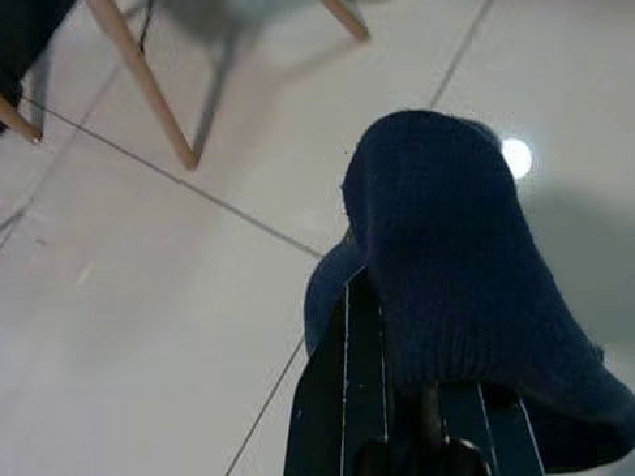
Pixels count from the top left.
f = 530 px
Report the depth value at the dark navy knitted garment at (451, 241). approx. 81 mm
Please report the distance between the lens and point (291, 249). approx. 831 mm
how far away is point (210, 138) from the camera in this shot approx. 924 mm
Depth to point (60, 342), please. approx. 911 mm
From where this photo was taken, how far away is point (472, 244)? approx. 81 mm
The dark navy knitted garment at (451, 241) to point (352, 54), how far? approx. 845 mm
